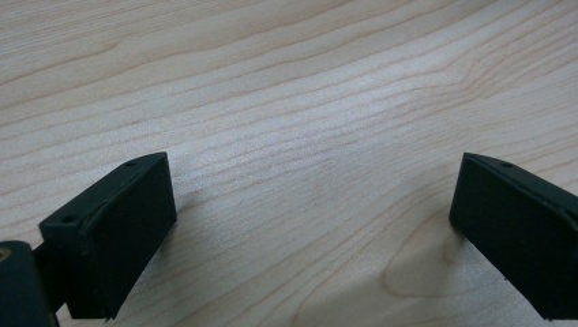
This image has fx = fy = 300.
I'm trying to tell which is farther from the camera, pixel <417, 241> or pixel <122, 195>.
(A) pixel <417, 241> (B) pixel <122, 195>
(A)
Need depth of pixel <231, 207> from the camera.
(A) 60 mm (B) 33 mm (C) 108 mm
(C)
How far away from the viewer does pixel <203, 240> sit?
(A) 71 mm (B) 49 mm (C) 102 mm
(C)
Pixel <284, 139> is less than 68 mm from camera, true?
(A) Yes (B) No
(B)
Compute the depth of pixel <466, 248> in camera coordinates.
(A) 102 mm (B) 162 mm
(A)
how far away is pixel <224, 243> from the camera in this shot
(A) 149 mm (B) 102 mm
(B)
